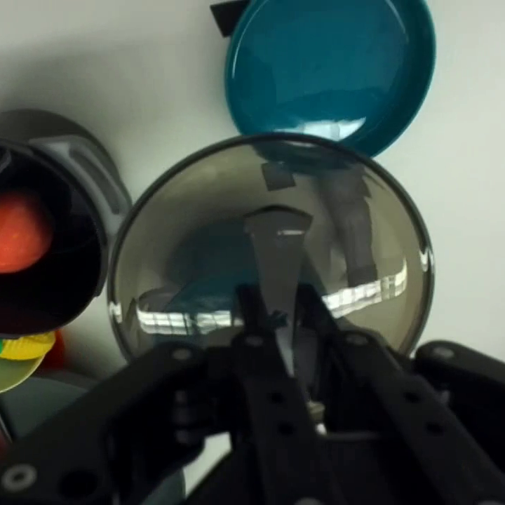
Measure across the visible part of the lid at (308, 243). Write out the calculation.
True size ≈ 10.7 cm
Endpoints: (114, 247), (429, 241)
Size in pixels = √((429 - 114)² + (247 - 241)²) = 315 px
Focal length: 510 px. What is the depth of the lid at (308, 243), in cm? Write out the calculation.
Distance from the camera = focal length × true size / size in pixels = 510 × 10.7 / 315 = 17.3 cm
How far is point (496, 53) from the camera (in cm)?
29.9
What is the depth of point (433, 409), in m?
0.09
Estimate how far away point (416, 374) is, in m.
0.12
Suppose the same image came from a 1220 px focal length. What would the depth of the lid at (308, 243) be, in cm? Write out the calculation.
Distance from the camera = focal length × true size / size in pixels = 1220 × 10.7 / 315 = 41.4 cm
